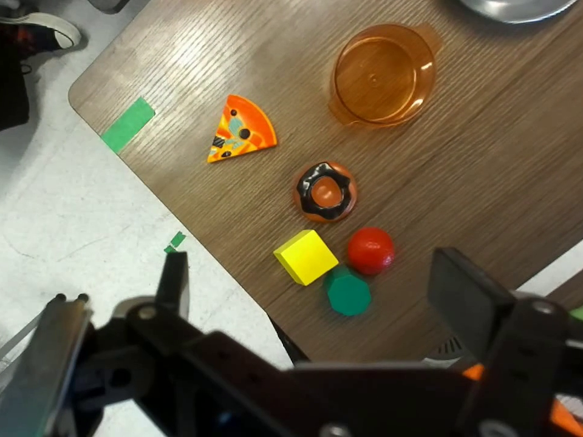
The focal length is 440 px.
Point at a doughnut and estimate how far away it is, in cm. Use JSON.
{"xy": [325, 193], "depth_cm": 41.5}
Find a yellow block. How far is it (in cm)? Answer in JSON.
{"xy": [306, 257], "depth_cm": 42.3}
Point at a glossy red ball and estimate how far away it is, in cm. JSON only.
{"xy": [371, 251], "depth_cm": 40.8}
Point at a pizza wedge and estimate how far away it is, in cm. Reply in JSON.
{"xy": [244, 130], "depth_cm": 42.2}
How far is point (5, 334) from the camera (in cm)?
127.9
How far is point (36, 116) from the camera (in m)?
1.168
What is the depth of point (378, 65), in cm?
41.1
